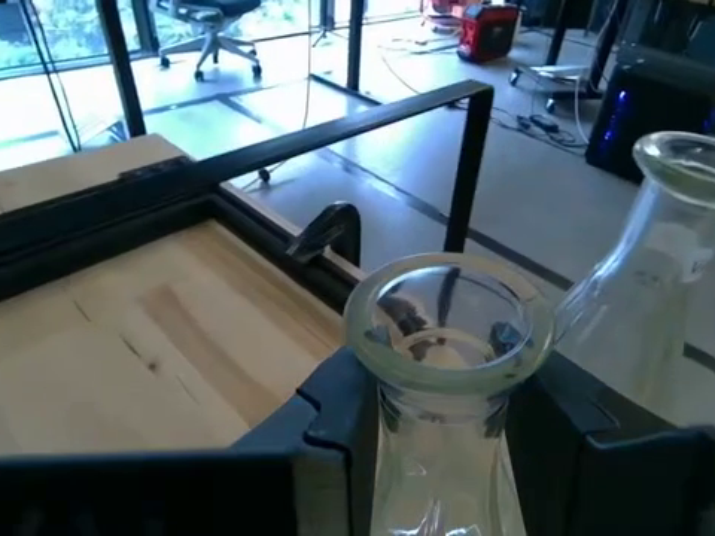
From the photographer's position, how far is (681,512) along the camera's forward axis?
1.77 inches

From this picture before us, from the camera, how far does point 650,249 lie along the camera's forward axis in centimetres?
13.6

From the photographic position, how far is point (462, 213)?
216 millimetres

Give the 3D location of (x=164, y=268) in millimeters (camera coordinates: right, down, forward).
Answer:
(-142, 1, 366)

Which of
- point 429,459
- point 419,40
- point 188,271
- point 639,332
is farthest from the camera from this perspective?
point 419,40

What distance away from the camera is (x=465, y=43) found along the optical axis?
376.5 centimetres

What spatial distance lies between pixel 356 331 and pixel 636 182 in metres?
2.754

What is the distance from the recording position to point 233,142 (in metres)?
2.468

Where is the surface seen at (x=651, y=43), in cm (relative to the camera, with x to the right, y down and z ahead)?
(150.0, -114.4, 235.6)

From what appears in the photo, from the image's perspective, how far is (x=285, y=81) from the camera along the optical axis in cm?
321.8

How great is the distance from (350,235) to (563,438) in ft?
1.062

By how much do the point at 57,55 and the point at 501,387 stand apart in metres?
3.514

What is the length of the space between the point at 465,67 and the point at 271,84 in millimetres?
1521

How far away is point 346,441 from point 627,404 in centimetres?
4.0

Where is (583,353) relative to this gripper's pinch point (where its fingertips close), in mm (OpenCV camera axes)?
(58, 10, 49)

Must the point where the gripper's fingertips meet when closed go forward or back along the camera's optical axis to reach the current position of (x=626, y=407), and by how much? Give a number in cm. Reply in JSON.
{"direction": "back", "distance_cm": 4.2}

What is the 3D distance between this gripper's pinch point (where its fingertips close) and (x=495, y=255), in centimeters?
179.4

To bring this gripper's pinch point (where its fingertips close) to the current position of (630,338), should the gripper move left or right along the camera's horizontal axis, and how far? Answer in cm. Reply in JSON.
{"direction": "right", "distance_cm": 6.9}

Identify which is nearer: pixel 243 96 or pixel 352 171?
pixel 352 171

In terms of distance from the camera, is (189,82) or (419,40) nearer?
(189,82)

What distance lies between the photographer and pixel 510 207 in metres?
2.110

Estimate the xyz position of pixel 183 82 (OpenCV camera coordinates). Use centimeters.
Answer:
(-107.1, -115.0, 305.9)

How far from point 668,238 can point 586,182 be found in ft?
8.163

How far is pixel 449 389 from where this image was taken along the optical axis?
8.1 centimetres

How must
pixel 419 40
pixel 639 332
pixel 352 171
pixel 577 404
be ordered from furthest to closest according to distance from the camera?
1. pixel 419 40
2. pixel 352 171
3. pixel 639 332
4. pixel 577 404

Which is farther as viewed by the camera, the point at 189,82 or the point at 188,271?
the point at 189,82

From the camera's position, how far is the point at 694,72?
7.086ft
